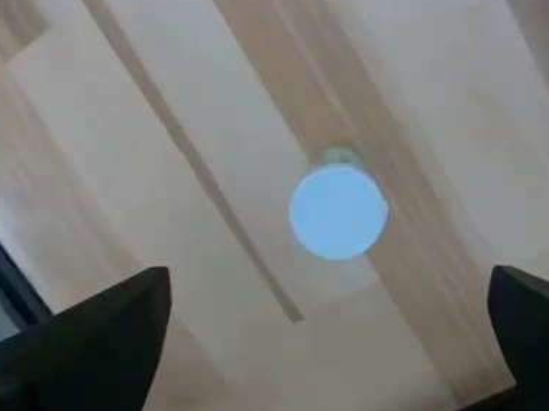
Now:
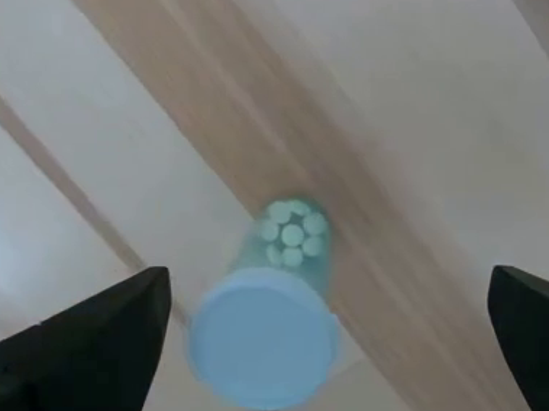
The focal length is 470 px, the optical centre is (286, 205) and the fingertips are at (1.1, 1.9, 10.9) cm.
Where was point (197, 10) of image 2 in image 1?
[295, 3]
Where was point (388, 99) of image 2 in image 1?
[421, 78]
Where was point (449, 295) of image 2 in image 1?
[451, 243]
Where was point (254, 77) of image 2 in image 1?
[327, 54]
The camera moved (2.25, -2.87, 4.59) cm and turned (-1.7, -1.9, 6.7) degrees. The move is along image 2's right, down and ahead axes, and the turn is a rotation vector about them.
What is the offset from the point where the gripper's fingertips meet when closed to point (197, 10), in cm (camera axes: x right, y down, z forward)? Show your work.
In image 1: (295, 3)
Lens distortion: small
With the camera's turn undone = (295, 3) rotated by (1.7, 1.9, -6.7) degrees = (286, -14)
Parallax in x = 286 - 197 = 89 px
Pixels from centre = 286 - 286 = 0 px
Depth = (focal length * move right - pixels from centre * move ahead) / parallax = (470 * 2.25 - 0 * 4.59) / 89 = (1057.5 - 0) / 89 = 1057.5 / 89 = 11.9 cm
Right of the camera = (x - centre x) * depth / focal length = (197 - 286) * 11.9 / 470 = -2.3 cm
Down from the camera = (y - centre y) * depth / focal length = (10 - 205) * 11.9 / 470 = -4.9 cm
From the fingertips = (right, down, depth) - fingertips = (-2.3, -4.9, 11.9) - (1.1, 1.9, 10.9) = (-3.4, -6.8, 1.0) cm
Would the fingertips close on that exact spot? no
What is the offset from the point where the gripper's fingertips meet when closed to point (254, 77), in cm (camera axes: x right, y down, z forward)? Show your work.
In image 1: (327, 54)
Lens distortion: small
With the camera's turn undone = (327, 54) rotated by (1.7, 1.9, -6.7) degrees = (324, 33)
Parallax in x = 324 - 254 = 70 px
Pixels from centre = 324 - 286 = 38 px
Depth = (focal length * move right - pixels from centre * move ahead) / parallax = (470 * 2.25 - 38 * 4.59) / 70 = (1057.5 - 174.42) / 70 = 883.08 / 70 = 12.6 cm
Right of the camera = (x - centre x) * depth / focal length = (254 - 286) * 12.6 / 470 = -0.9 cm
Down from the camera = (y - centre y) * depth / focal length = (77 - 205) * 12.6 / 470 = -3.4 cm
From the fingertips = (right, down, depth) - fingertips = (-0.9, -3.4, 12.6) - (1.1, 1.9, 10.9) = (-2.0, -5.3, 1.7) cm
Would the fingertips close on that exact spot? no
